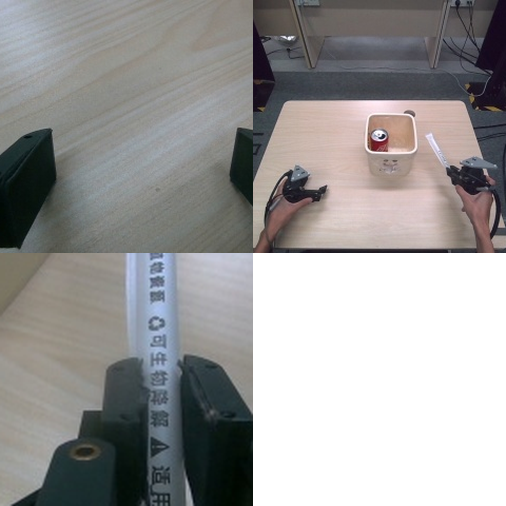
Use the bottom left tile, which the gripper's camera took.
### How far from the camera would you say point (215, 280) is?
The camera is 22.7 cm from point (215, 280).

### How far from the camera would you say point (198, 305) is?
The camera is 21.7 cm from point (198, 305).

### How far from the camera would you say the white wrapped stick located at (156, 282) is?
The camera is 11.2 cm from the white wrapped stick located at (156, 282).

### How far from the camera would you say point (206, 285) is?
The camera is 22.5 cm from point (206, 285).

